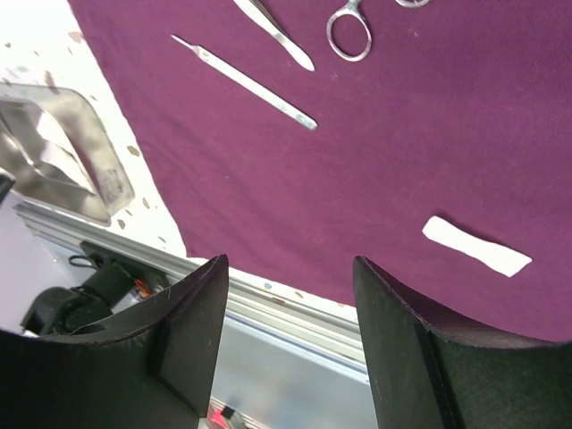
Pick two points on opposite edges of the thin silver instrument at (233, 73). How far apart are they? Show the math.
True span ≈ 12.6 cm
Opposite edges: (173, 35), (316, 127)
Apparent span = √((316 − 173)² + (127 − 35)²) = 170 px
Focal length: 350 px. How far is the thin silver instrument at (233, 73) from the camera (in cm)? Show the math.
Distance = focal length × true span / apparent span = 350 × 12.6 / 170 = 25.9 cm
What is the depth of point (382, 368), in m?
0.100
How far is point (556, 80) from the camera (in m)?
0.169
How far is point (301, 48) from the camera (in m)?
0.219
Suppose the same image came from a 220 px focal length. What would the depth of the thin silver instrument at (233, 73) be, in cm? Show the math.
Distance = focal length × true span / apparent span = 220 × 12.6 / 170 = 16.3 cm
